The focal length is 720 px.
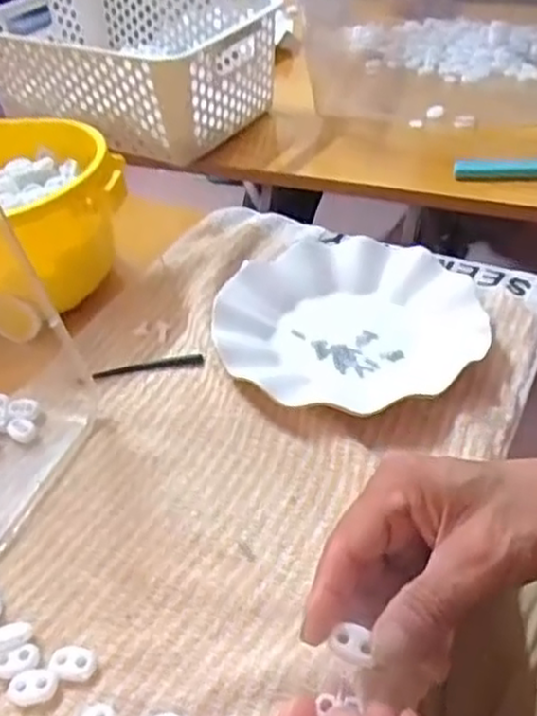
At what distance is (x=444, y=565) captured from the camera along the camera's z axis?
29.4 centimetres

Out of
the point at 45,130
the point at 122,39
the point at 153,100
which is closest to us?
the point at 45,130

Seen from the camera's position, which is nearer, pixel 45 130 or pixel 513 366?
pixel 513 366

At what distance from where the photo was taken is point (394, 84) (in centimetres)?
90.5

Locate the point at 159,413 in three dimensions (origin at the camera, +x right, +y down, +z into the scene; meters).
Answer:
(-0.071, 0.036, 0.470)

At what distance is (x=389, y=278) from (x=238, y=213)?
170mm

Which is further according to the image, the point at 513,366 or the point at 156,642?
the point at 513,366

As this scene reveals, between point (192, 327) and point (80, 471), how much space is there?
0.144 meters

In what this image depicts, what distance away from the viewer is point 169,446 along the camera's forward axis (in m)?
0.450

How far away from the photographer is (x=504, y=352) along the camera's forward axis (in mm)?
486

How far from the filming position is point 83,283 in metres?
0.547

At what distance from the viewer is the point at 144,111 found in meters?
0.723

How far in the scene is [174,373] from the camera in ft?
1.632

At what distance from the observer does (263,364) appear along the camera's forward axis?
48.5 centimetres

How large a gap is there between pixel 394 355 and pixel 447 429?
7.7 centimetres

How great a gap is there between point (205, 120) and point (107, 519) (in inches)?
18.27

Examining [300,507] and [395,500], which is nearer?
[395,500]

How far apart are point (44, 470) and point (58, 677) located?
0.458 ft

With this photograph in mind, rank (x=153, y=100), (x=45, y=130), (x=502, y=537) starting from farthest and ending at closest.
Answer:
(x=153, y=100) → (x=45, y=130) → (x=502, y=537)

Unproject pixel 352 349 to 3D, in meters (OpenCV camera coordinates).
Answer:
(0.058, -0.005, 0.497)

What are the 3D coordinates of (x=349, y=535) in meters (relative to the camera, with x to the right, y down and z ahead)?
(0.034, 0.076, 0.305)

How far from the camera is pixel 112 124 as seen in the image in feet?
2.526

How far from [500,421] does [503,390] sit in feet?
0.073
